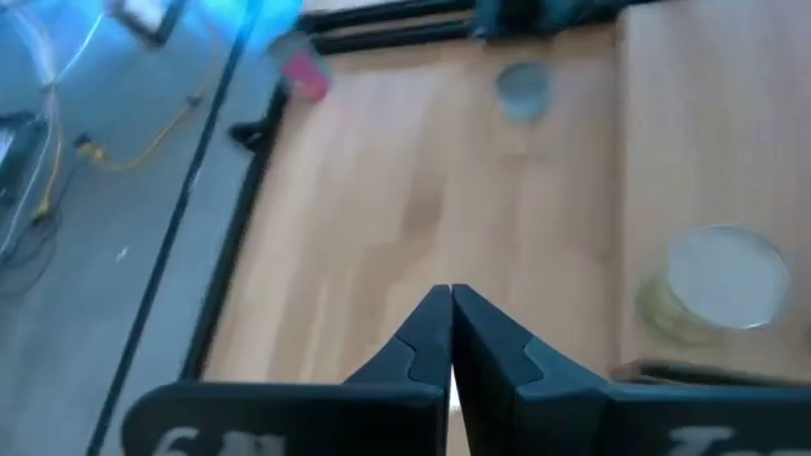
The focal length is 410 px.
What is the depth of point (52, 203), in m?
2.215
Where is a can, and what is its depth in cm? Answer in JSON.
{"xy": [716, 293], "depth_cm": 25.7}
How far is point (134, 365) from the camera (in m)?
1.650
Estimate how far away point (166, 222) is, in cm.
186.7
